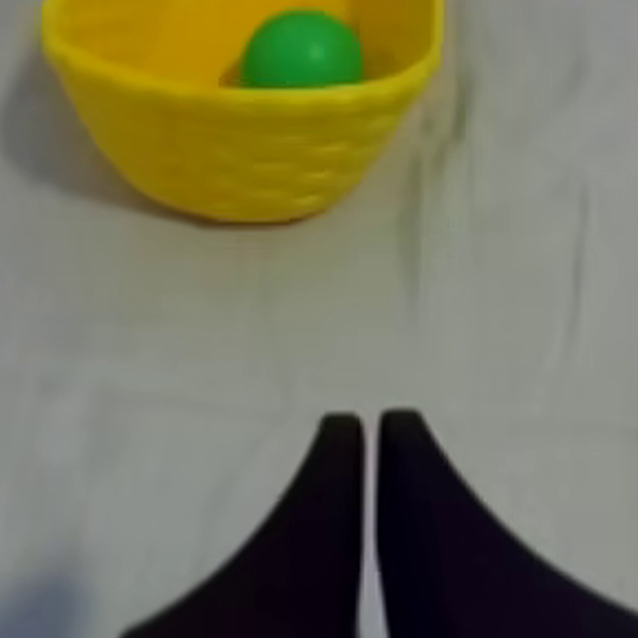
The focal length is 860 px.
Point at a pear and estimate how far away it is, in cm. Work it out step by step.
Pixel: (301, 49)
Endpoints: (243, 49), (360, 49)
Size in the image = 360 - 243 = 117 px
Real size ≈ 6.5 cm
Depth = focal length * real size / size in the image = 860 * 6.5 / 117 = 47.8 cm
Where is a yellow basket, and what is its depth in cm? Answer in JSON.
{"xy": [246, 153], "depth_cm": 39.1}
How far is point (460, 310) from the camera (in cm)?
45.3
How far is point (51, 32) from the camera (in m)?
0.369
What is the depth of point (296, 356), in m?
0.428
